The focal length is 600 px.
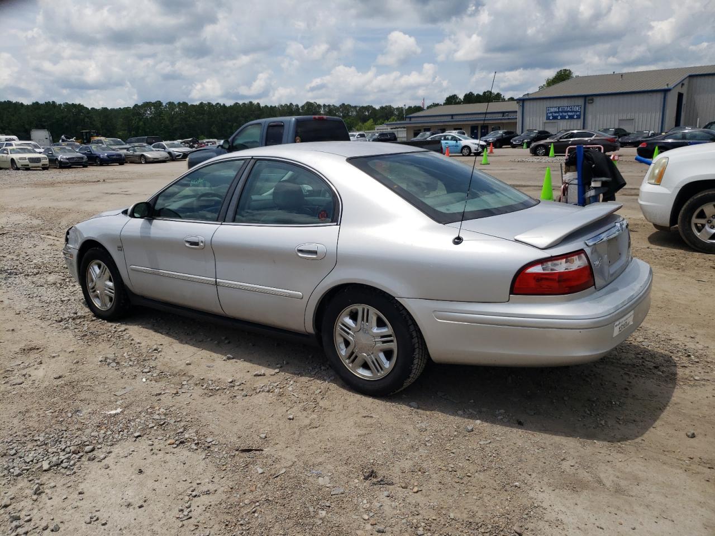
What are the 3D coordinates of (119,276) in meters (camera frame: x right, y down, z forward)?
(-2.10, 0.08, 5.28)

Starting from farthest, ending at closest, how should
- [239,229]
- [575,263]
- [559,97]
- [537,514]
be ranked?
[559,97] > [239,229] > [575,263] > [537,514]

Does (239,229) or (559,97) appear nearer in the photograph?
(239,229)

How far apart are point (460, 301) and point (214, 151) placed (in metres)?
13.0

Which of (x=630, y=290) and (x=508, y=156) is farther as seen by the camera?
(x=508, y=156)

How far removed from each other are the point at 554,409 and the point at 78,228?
4.45 metres

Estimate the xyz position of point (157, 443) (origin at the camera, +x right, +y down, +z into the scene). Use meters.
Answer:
(-1.14, 1.00, 3.40)

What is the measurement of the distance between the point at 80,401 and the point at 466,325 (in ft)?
8.50

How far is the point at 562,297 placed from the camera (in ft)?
10.4

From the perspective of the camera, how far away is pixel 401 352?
3570mm

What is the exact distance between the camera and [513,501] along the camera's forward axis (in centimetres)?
276

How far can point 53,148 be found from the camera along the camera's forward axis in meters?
35.4

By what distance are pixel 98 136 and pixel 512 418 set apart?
7132 centimetres

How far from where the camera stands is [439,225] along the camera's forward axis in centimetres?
351

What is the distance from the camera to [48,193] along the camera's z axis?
19281mm

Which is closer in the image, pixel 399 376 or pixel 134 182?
pixel 399 376

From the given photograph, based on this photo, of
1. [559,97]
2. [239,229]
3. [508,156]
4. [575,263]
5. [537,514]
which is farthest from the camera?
[559,97]

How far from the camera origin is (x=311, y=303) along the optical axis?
390cm

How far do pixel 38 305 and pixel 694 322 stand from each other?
20.5 feet

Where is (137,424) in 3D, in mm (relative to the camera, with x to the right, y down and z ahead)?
(-1341, 950, 3631)

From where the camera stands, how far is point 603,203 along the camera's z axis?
13.7ft

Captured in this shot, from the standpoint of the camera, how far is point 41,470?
3.17m

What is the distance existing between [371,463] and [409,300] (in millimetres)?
929
